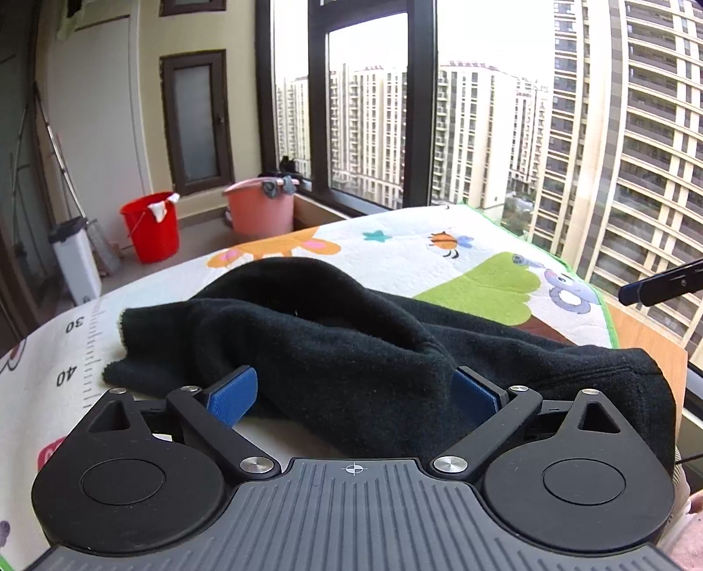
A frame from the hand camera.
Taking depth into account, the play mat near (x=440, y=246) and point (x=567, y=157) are 643 mm apart.
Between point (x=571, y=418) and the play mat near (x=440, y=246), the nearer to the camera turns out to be point (x=571, y=418).
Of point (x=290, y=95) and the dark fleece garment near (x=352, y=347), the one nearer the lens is the dark fleece garment near (x=352, y=347).
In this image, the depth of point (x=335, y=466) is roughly 60 mm.
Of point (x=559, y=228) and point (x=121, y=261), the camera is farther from point (x=121, y=261).
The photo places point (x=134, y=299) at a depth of 352 mm.
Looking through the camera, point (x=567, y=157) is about 740 mm away.
